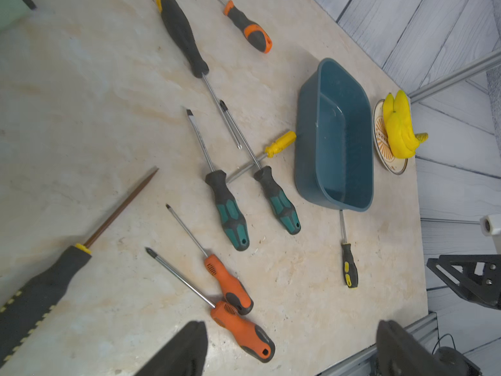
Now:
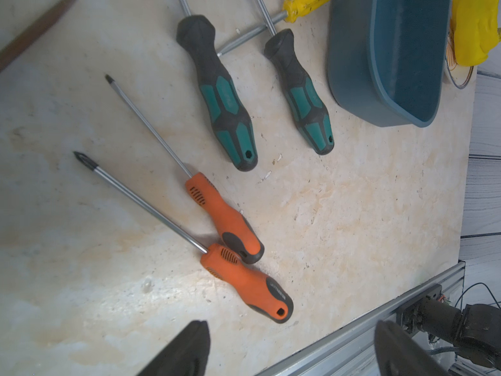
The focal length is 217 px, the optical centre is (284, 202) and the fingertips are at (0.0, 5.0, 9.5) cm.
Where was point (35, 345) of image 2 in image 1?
[108, 372]
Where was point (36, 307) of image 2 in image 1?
[112, 345]
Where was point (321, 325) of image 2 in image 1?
[301, 370]
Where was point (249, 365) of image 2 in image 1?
out of view
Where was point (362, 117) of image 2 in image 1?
[321, 205]
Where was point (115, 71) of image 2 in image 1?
[171, 201]
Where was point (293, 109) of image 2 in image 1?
[272, 208]
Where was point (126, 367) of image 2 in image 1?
out of view
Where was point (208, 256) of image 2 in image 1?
[216, 310]
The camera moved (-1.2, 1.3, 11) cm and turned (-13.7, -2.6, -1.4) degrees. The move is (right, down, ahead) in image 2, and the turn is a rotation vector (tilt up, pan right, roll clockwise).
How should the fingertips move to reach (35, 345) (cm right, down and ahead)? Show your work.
Match in image 1: (108, 372)
Lens distortion: small
Without the rotation = (108, 372) rotated by (13.7, 2.6, 1.4) degrees = (142, 293)
Shift in x = 142 - 35 = 107 px
Pixels from centre = 142 - 284 = -142 px
Depth = (focal length * move right - pixels from centre * move ahead) / shift = (217 * (-1.2) - (-142) * 11) / 107 = (-260.4 - (-1562)) / 107 = 1301.6 / 107 = 12.2 cm
Right of the camera ≈ -14.1 cm
Down from the camera ≈ 7.5 cm
Offset = (right, down, depth) - fingertips = (-14.1, 7.5, 12.2) - (0.0, 5.0, 9.5) = (-14.1, 2.5, 2.7) cm
Would closing now pinch that exact spot? no
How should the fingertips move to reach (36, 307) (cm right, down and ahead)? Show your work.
Match in image 1: (112, 345)
Lens distortion: small
Without the rotation = (112, 345) rotated by (13.7, 2.6, 1.4) degrees = (143, 273)
Shift in x = 143 - 36 = 107 px
Pixels from centre = 143 - 284 = -141 px
Depth = (focal length * move right - pixels from centre * move ahead) / shift = (217 * (-1.2) - (-141) * 11) / 107 = (-260.4 - (-1551)) / 107 = 1290.6 / 107 = 12.1 cm
Right of the camera ≈ -13.9 cm
Down from the camera ≈ 5.4 cm
Offset = (right, down, depth) - fingertips = (-13.9, 5.4, 12.1) - (0.0, 5.0, 9.5) = (-13.9, 0.4, 2.6) cm
Would closing now pinch that exact spot? no
